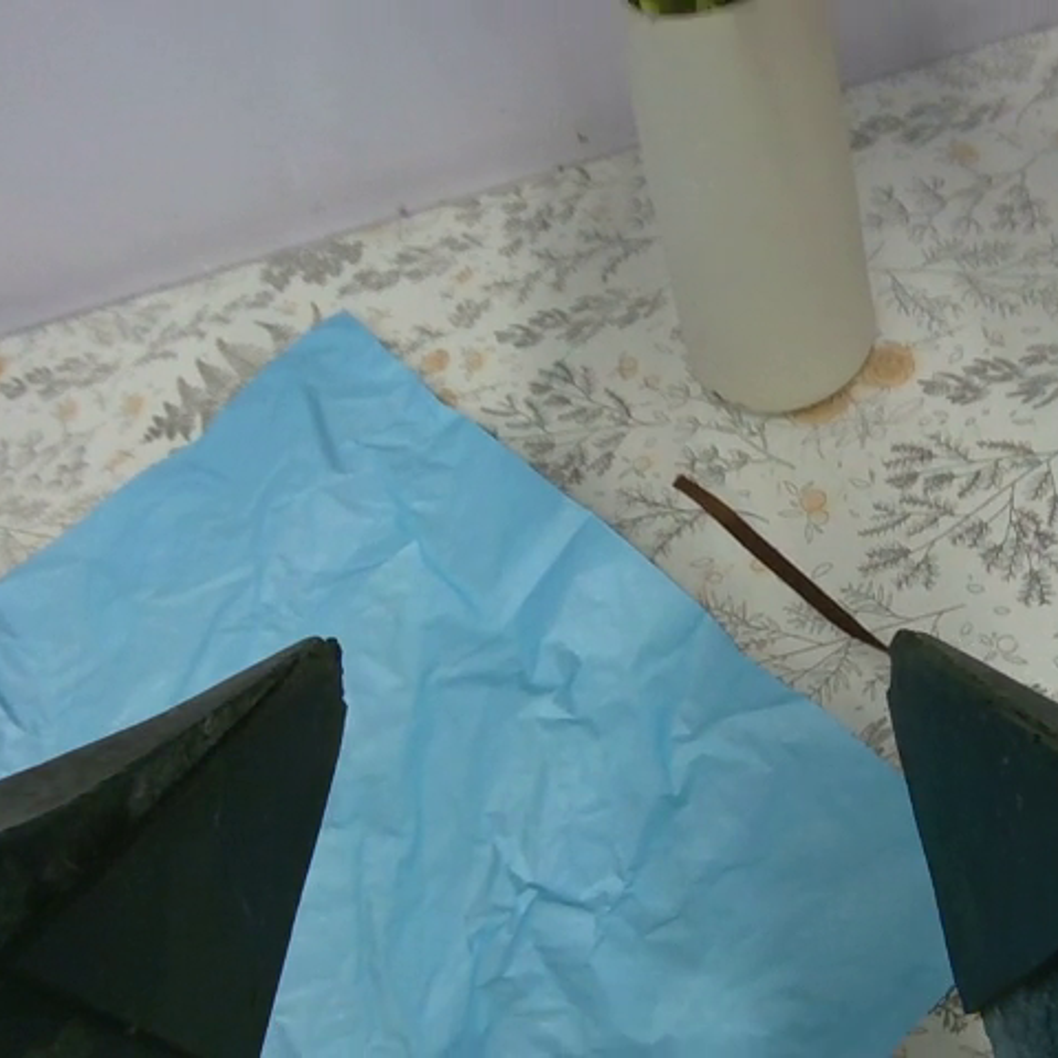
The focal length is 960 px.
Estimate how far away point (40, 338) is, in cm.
70.9
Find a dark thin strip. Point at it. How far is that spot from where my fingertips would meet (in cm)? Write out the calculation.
Where the fingertips would meet: pixel (614, 657), depth ≈ 14.9 cm
Dark thin strip: pixel (691, 490), depth ≈ 47.8 cm
Ahead = object depth − fingertip depth = 47.8 − 14.9 = 32.9 cm
Right of the fingertips ≈ 3.7 cm
Down from the fingertips ≈ -4.3 cm
Total distance = √(ahead² + right² + down²) = √(32.9² + 3.7² + (-4.3)²) = 33.4 cm
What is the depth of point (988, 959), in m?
0.110
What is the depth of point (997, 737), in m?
0.107
